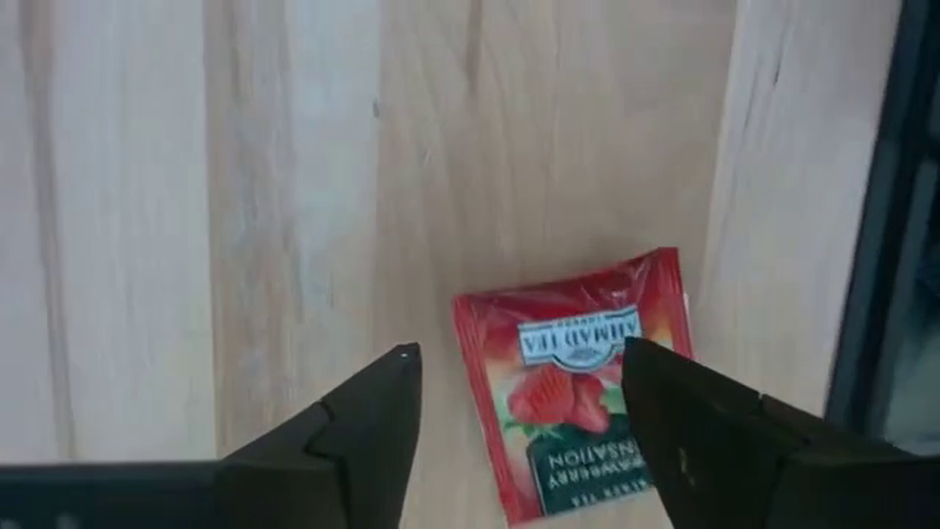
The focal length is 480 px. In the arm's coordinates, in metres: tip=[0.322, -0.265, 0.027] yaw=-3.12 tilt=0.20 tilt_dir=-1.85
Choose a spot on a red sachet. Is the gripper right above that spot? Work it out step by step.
Red sachet: at (580, 373)
Spot straight below the gripper: (505, 322)
Offset right in the image ≈ 0.023 m
Offset up in the image ≈ -0.016 m
Image right, in the arm's axes = (cos(yaw), sin(yaw)) = (cos(-3.12), sin(-3.12)) = (-1.000, -0.022)
Image up, in the arm's axes = (-sin(yaw), cos(yaw)) = (0.022, -1.000)
Move = offset right · image right + offset up · image up = 0.023 · (-1.000, -0.022) + (-0.016) · (0.022, -1.000) = (-0.023, 0.015) m
Target = tip + move = (0.322, -0.265) + (-0.023, 0.015) = (0.299, -0.250) m
Length of the move = √((-0.023)² + 0.015²) = 0.027 m
Lined up (within 0.02 m)? 0.027 ≥ 0.02, so no
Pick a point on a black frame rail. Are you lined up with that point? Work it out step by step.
Black frame rail: at (881, 221)
Spot straight below the gripper: (505, 322)
Offset right in the image ≈ 0.112 m
Offset up in the image ≈ 0.028 m
Image right, in the arm's axes = (cos(yaw), sin(yaw)) = (cos(-3.12), sin(-3.12)) = (-1.000, -0.022)
Image up, in the arm's axes = (-sin(yaw), cos(yaw)) = (0.022, -1.000)
Move = offset right · image right + offset up · image up = 0.112 · (-1.000, -0.022) + 0.028 · (0.022, -1.000) = (-0.111, -0.030) m
Target = tip + move = (0.322, -0.265) + (-0.111, -0.030) = (0.211, -0.295) m
Length of the move = √((-0.111)² + (-0.030)²) = 0.115 m
Lined up (within 0.02 m)? 0.115 ≥ 0.02, so no
